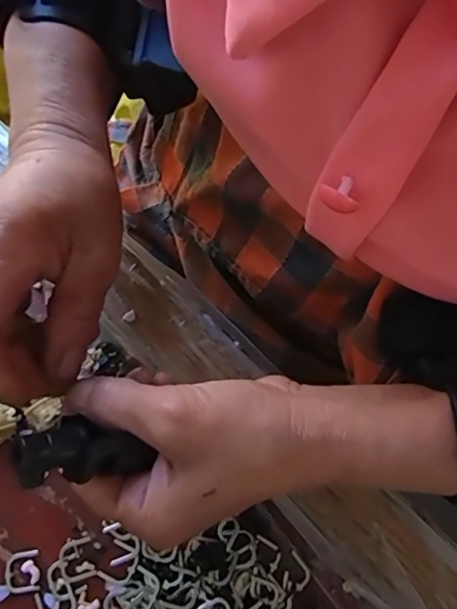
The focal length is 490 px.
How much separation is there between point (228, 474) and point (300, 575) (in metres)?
0.113

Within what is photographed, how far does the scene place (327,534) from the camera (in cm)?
23.4

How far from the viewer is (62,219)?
0.188 m

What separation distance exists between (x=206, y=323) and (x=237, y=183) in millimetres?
77

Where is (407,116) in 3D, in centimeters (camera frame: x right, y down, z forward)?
(5.0, -5.1, 13.3)

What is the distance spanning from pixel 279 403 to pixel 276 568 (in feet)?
0.391

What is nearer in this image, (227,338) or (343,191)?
(343,191)

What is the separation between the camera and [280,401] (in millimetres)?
178

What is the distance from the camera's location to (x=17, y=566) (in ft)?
0.817

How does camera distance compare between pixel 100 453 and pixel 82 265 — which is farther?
pixel 82 265

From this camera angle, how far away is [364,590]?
0.744 feet

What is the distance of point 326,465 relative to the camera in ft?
0.574

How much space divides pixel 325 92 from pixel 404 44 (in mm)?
24

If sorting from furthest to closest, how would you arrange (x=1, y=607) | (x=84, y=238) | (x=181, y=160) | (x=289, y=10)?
(x=181, y=160), (x=1, y=607), (x=84, y=238), (x=289, y=10)

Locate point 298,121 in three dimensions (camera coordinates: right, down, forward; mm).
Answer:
(23, -57, 155)

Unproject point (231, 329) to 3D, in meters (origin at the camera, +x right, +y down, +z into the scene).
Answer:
(0.003, 0.014, 0.273)

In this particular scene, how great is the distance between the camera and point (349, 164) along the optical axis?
148 mm

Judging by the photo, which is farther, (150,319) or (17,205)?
(150,319)

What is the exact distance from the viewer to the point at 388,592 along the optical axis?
22.5 cm

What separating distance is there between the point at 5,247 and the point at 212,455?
98 mm

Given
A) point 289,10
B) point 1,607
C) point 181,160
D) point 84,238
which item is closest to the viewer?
point 289,10

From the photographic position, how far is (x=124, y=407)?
17.5cm

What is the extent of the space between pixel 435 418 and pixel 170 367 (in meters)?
0.137
